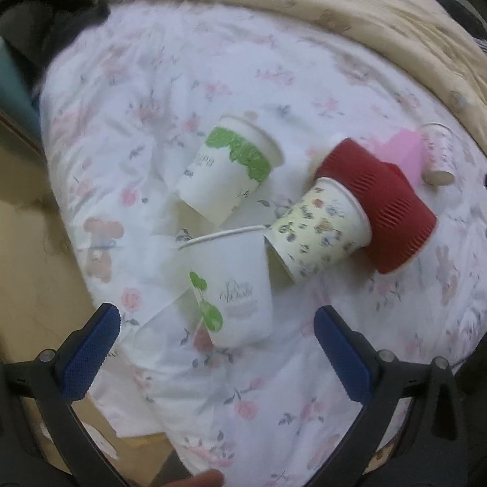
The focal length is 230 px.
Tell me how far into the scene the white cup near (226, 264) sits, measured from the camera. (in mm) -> Approximately 150 mm.
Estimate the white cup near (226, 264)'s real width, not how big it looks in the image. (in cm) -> Approximately 5.4 cm.
